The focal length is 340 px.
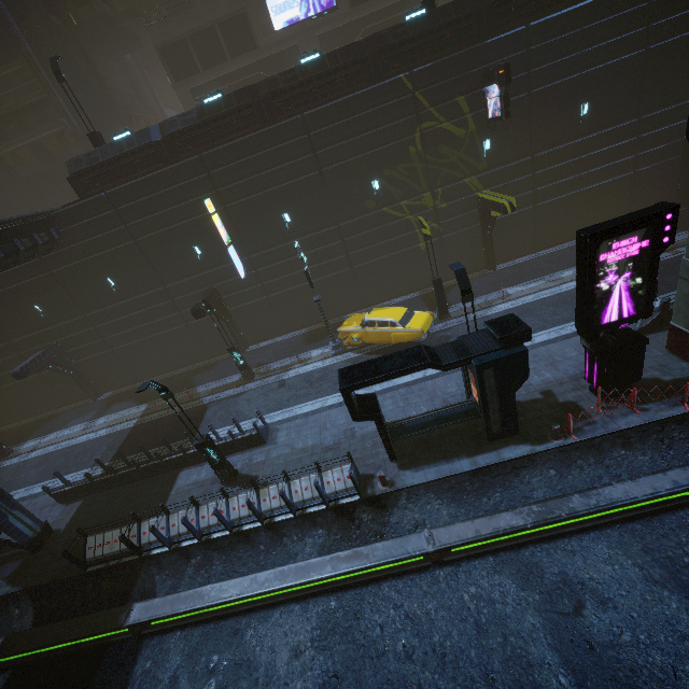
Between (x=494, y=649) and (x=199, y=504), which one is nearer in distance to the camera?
(x=494, y=649)

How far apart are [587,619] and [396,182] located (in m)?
20.5

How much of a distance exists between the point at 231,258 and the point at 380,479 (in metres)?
15.1

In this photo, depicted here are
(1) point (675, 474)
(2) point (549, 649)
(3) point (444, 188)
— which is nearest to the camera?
(2) point (549, 649)

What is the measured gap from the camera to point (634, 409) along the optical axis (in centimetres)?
1109

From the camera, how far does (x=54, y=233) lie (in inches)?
781

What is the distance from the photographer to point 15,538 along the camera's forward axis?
45.0ft

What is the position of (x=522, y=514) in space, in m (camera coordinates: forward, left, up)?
(9.95, -5.15, -4.90)

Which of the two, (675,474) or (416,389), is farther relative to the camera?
(416,389)

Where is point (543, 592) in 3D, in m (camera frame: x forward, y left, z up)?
(8.91, -5.14, -6.42)

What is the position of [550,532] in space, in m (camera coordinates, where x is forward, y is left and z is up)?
(9.80, -5.87, -5.35)

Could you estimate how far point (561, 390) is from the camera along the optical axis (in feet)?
41.9

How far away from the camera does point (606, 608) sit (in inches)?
326

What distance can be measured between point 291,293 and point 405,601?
18019 millimetres

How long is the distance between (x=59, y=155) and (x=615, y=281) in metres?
42.0

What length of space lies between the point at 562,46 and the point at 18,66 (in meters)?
39.4

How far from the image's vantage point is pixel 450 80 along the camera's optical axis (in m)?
18.0

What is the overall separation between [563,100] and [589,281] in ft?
51.7

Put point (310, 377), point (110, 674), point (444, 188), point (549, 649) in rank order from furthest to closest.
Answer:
point (444, 188), point (310, 377), point (110, 674), point (549, 649)

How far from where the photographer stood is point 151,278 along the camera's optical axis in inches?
880

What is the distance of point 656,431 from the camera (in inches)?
420

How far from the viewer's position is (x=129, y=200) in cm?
1994
